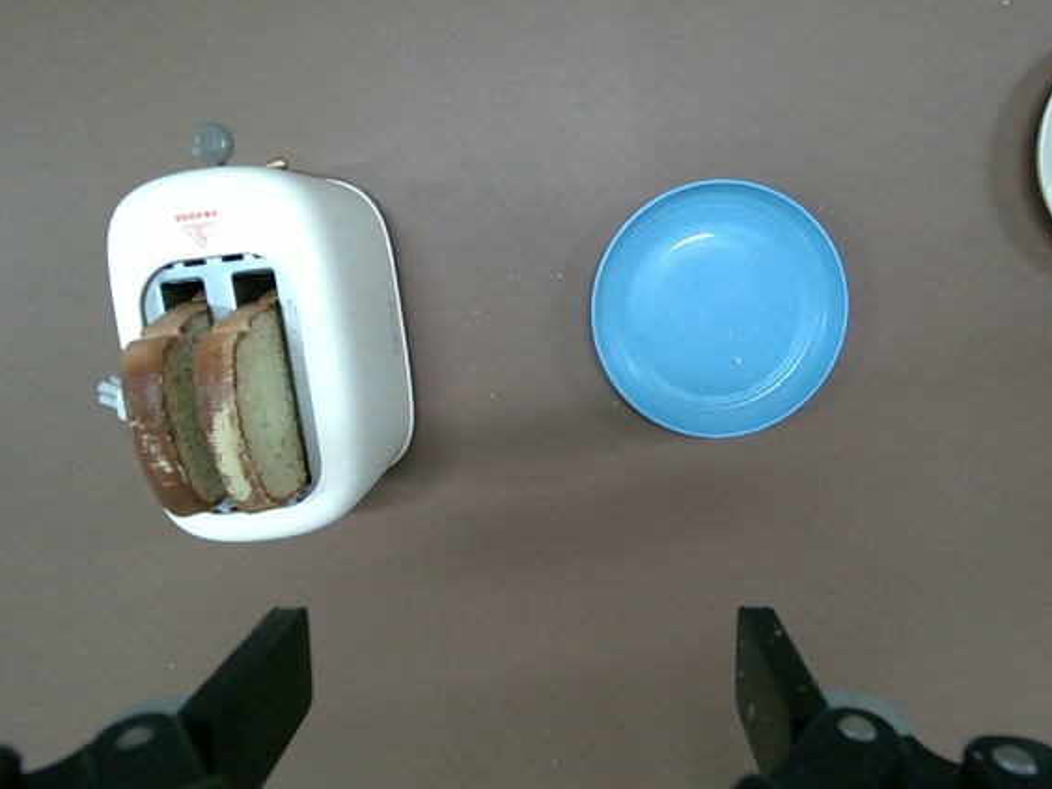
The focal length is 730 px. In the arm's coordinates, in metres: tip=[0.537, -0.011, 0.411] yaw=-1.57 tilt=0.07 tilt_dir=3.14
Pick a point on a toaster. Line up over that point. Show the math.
Toaster: pixel (232, 234)
Spot straight below the gripper: (558, 342)
Offset right in the image ~ -0.179 m
Offset up in the image ~ 0.090 m
Image right, in the arm's axes = (cos(yaw), sin(yaw)) = (cos(-1.57), sin(-1.57)) = (0.001, -1.000)
Image up, in the arm's axes = (-sin(yaw), cos(yaw)) = (1.000, 0.001)
Move = offset right * image right + offset up * image up = -0.179 * (0.001, -1.000) + 0.090 * (1.000, 0.001) = (0.090, 0.179) m
Target = tip + move = (0.537, -0.011) + (0.090, 0.179) = (0.627, 0.168) m
Distance to move = sqrt(0.090**2 + 0.179**2) = 0.200 m
Lined up to begin with (within 0.02 m)? 0.200 >= 0.02, so no
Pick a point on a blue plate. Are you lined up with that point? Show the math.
Blue plate: pixel (720, 286)
Spot straight below the gripper: (558, 342)
Offset right in the image ~ 0.128 m
Offset up in the image ~ 0.043 m
Image right, in the arm's axes = (cos(yaw), sin(yaw)) = (cos(-1.57), sin(-1.57)) = (0.001, -1.000)
Image up, in the arm's axes = (-sin(yaw), cos(yaw)) = (1.000, 0.001)
Move = offset right * image right + offset up * image up = 0.128 * (0.001, -1.000) + 0.043 * (1.000, 0.001) = (0.043, -0.128) m
Target = tip + move = (0.537, -0.011) + (0.043, -0.128) = (0.580, -0.139) m
Distance to move = sqrt(0.043**2 + (-0.128)**2) = 0.135 m
Lined up (within 0.02 m)? 0.135 >= 0.02, so no
